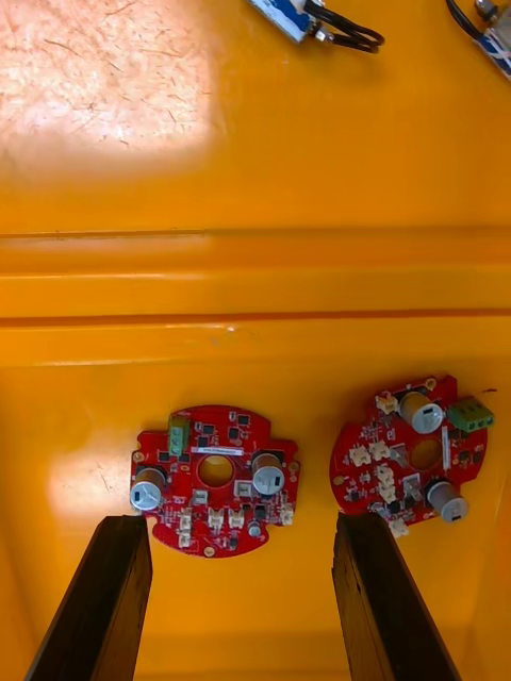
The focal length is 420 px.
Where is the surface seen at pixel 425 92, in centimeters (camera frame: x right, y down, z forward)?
(7.6, -10.0, 17.4)

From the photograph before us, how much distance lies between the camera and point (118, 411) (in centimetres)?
22.4

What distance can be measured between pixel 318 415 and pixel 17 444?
0.548ft

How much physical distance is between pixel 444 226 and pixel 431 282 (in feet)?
0.239

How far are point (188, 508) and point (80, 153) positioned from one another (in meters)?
0.187

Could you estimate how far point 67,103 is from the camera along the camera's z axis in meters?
0.175

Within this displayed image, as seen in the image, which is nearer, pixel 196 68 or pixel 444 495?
pixel 196 68

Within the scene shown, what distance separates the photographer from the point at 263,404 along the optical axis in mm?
222

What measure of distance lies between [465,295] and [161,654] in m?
0.312

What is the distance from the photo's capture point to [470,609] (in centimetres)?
27.9

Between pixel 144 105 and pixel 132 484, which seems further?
pixel 132 484

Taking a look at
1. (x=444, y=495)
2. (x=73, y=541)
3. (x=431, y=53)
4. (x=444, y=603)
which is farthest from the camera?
(x=444, y=603)

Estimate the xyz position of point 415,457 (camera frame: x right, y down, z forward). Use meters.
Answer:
(0.094, 0.070, 0.229)

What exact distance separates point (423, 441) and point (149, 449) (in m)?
0.148

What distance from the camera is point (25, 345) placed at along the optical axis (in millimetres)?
143

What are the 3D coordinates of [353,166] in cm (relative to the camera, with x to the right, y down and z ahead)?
(4.8, -7.2, 18.4)

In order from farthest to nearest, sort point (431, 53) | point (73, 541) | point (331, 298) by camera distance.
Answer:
point (73, 541) → point (431, 53) → point (331, 298)

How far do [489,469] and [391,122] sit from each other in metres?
0.197

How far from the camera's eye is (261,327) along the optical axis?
0.463 feet

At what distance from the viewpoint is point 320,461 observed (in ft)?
0.768

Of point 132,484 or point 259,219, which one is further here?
point 132,484

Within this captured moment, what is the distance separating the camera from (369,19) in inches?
6.51

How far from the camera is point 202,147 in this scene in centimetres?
18.1
